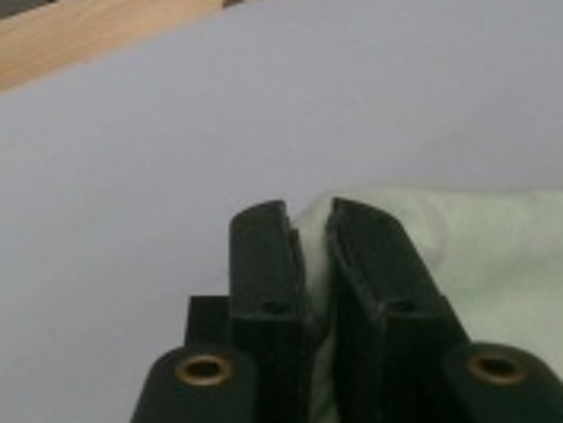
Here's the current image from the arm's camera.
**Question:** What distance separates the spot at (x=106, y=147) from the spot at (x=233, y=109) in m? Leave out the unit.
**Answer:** 0.077

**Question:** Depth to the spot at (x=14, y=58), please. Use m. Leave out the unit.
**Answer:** 0.433

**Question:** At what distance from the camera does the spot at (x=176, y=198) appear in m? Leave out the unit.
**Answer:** 0.343

